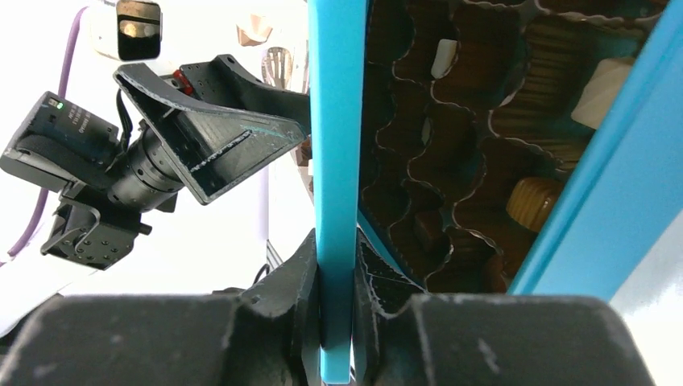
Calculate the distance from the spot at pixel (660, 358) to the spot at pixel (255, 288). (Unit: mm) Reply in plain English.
The real-world distance between the spot at pixel (660, 358) and the spot at pixel (255, 288) is approximately 146 mm.
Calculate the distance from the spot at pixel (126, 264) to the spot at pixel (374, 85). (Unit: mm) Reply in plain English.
The real-world distance between the spot at pixel (126, 264) and the spot at pixel (374, 85) is approximately 791 mm.
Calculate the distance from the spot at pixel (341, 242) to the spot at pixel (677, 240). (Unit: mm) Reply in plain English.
The real-world distance between the spot at pixel (341, 242) and the spot at pixel (677, 240) is approximately 118 mm.
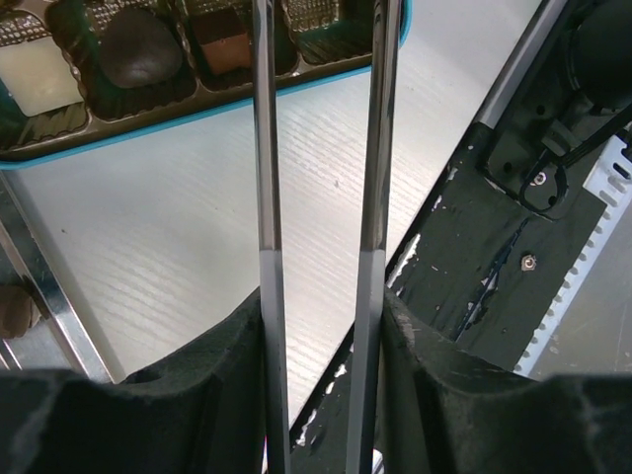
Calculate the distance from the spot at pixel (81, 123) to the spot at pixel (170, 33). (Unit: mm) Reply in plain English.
The real-world distance between the spot at pixel (81, 123) and the spot at pixel (170, 33) is approximately 56 mm.
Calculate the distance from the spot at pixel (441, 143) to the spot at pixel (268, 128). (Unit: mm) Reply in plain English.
The real-world distance between the spot at pixel (441, 143) and the spot at pixel (268, 128) is approximately 174 mm.
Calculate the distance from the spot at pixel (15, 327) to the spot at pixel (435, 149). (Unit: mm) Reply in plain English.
The real-world distance between the spot at pixel (15, 327) and the spot at pixel (435, 149) is approximately 237 mm.
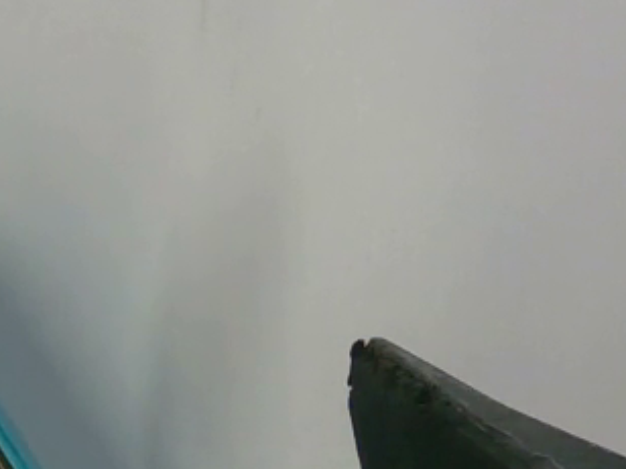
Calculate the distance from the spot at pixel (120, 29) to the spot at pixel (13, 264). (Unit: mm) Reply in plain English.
The real-world distance between the spot at pixel (120, 29) and the spot at pixel (13, 264) is approximately 98 mm.
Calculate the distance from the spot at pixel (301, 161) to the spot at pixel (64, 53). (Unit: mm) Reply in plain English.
The real-world distance between the spot at pixel (301, 161) and the spot at pixel (64, 53) is approximately 96 mm.
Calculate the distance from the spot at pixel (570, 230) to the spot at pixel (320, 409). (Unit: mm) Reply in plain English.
The real-world distance between the spot at pixel (570, 230) and the spot at pixel (320, 409) is approximately 115 mm.
